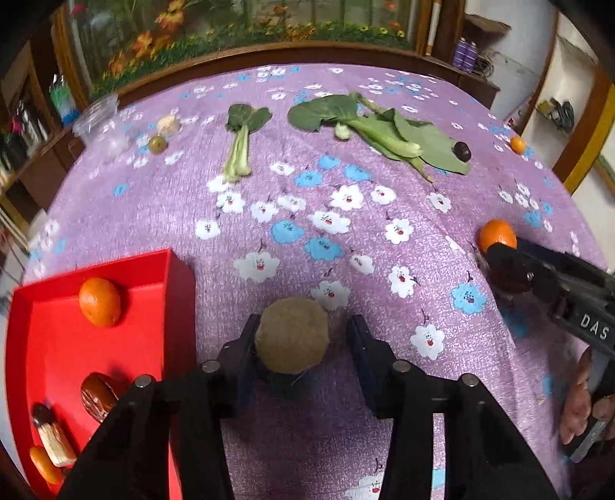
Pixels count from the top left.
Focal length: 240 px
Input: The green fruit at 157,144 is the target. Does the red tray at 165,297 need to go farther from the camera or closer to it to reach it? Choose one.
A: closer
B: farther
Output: B
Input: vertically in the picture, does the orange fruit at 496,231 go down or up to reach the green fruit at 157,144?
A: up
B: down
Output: A
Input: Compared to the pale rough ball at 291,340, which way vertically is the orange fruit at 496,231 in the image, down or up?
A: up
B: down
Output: A
